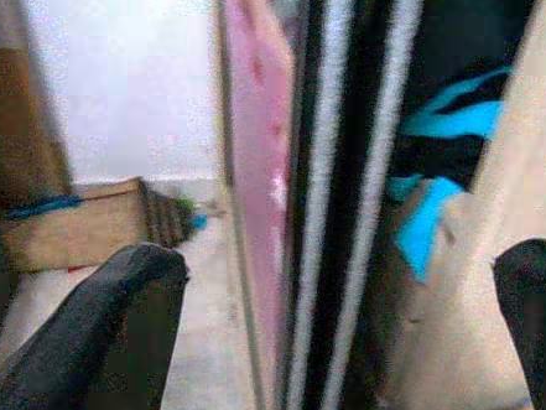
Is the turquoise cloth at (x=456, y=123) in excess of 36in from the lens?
No.
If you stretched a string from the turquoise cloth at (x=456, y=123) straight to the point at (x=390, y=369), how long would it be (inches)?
I get 11.6in.
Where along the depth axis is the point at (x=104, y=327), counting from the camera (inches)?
It's about 2.7in away.
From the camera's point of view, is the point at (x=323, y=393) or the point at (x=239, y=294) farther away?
The point at (x=239, y=294) is more distant.
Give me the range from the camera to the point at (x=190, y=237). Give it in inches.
Somewhere near 48.8in.
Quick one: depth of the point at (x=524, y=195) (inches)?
14.1in or so.
